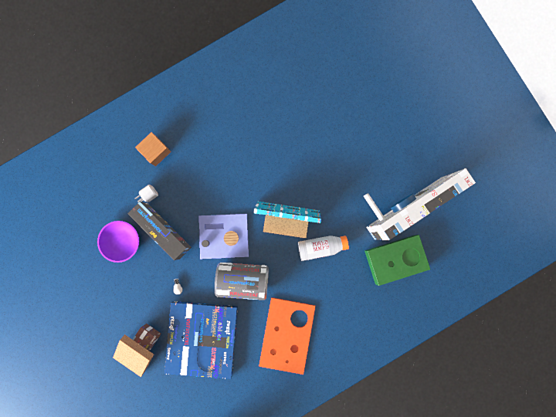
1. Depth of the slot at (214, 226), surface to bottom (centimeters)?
0.8 centimetres
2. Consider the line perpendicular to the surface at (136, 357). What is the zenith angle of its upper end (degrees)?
46°
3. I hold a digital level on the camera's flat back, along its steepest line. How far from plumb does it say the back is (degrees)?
86°
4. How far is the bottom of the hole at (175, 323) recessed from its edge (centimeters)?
0.6 centimetres
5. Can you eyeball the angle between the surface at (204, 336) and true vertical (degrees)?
90°
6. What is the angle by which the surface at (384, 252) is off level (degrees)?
0°
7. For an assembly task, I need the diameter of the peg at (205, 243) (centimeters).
1.5 centimetres
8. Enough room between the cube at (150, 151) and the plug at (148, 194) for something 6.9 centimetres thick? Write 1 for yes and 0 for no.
0
